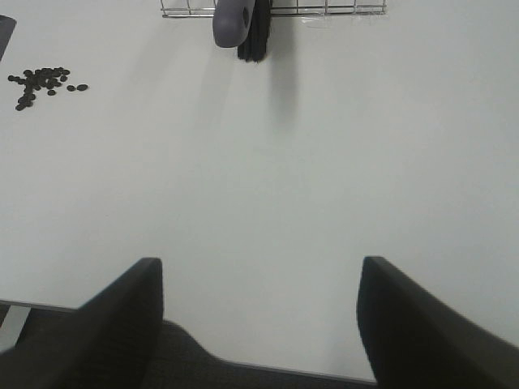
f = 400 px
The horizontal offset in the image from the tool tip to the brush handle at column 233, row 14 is 1.7 centimetres left.
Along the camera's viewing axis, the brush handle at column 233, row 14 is 33.6 centimetres out.
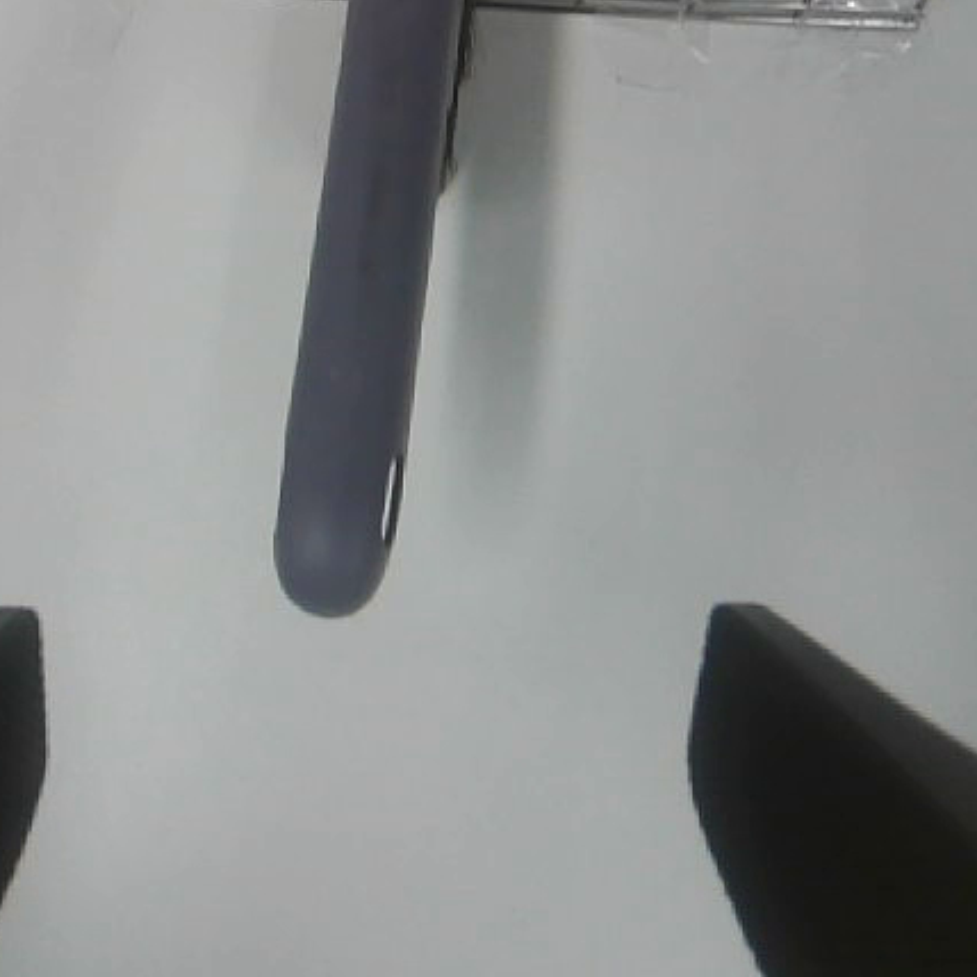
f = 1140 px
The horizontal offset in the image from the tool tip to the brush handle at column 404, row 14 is 1.3 centimetres right.
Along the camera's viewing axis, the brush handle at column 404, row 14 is 27.9 centimetres out.
